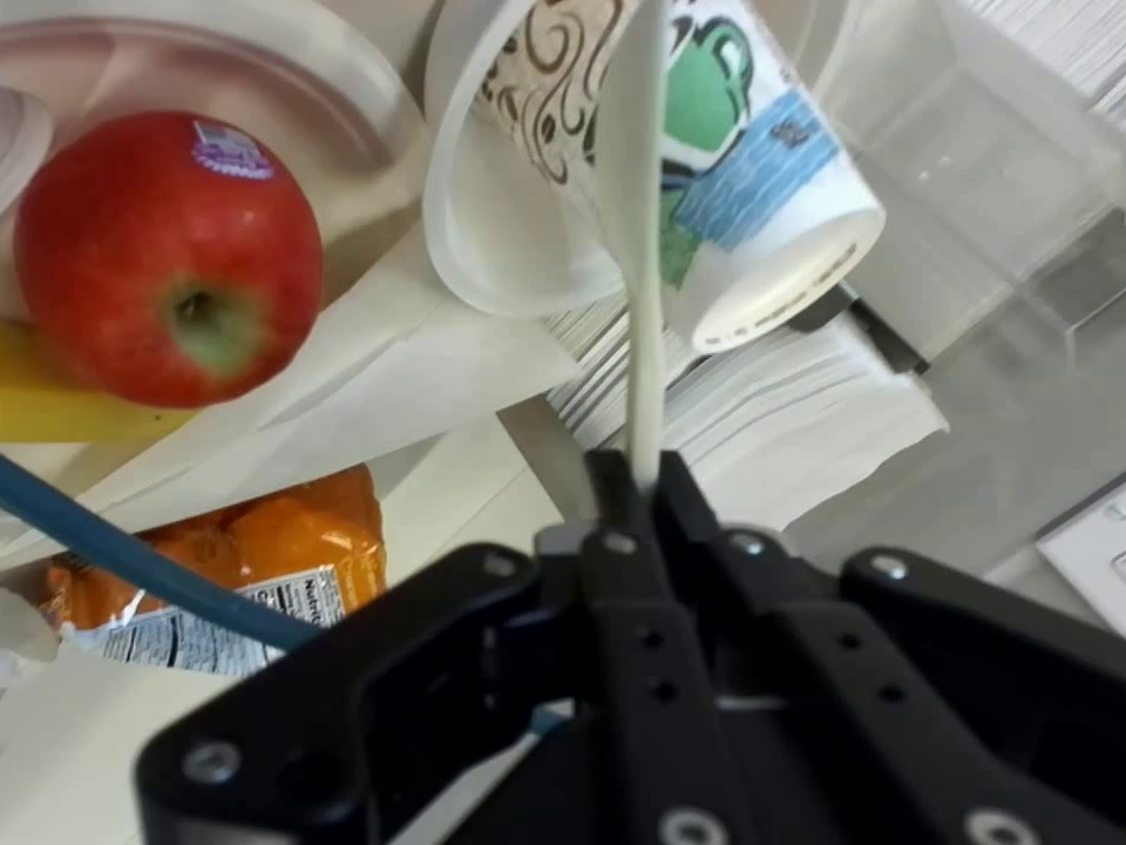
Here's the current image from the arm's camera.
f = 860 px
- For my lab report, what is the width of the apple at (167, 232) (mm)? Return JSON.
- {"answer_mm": 71}
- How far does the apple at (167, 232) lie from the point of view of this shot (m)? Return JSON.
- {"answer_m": 0.194}
